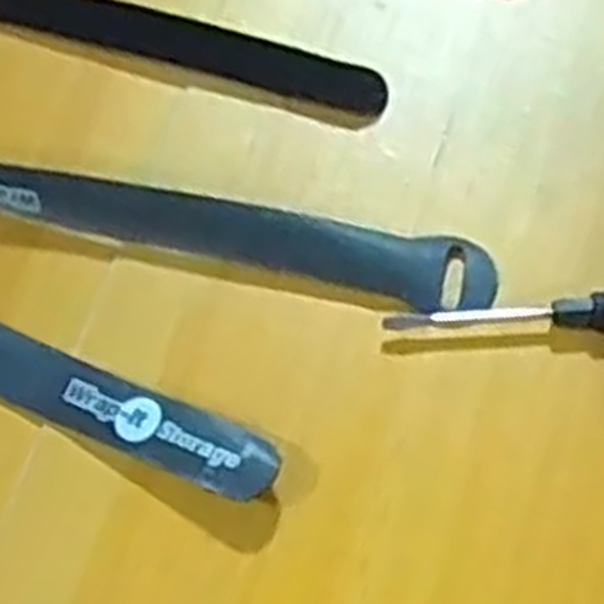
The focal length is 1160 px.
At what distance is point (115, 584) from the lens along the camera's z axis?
11.78 inches

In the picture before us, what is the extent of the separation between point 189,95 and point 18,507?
5.41 inches

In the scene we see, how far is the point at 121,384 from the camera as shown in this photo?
321 millimetres

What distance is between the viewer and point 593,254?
33.0 cm

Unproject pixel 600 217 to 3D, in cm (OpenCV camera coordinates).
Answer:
(8.6, -2.4, 33.6)

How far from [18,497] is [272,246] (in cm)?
9.9

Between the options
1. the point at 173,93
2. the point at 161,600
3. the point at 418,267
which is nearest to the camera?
the point at 161,600

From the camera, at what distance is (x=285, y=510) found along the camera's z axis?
0.30 metres

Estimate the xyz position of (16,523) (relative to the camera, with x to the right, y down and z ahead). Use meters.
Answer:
(-0.076, 0.059, 0.309)

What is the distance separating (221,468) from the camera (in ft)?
0.99

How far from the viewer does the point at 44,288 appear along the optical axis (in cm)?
34.1

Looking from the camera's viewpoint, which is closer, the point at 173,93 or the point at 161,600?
the point at 161,600

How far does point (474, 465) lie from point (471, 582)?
1.26 inches

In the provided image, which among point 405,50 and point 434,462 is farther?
point 405,50

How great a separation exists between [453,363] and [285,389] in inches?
1.85

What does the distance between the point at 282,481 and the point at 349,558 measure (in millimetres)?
28

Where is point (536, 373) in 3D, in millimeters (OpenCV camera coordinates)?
(64, 20, 317)

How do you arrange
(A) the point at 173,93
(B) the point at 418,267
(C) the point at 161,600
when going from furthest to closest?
(A) the point at 173,93 > (B) the point at 418,267 > (C) the point at 161,600

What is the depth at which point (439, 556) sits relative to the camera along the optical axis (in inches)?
11.59

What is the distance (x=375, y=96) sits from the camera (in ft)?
1.19

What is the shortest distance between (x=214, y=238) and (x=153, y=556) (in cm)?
9.3

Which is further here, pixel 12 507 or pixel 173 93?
pixel 173 93

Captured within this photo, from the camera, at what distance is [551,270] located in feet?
1.08
